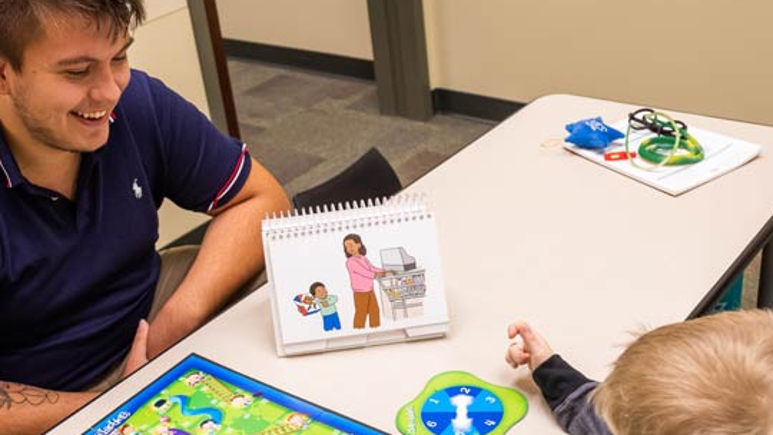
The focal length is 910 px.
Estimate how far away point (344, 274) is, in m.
1.311
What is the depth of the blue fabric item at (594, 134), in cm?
173.9
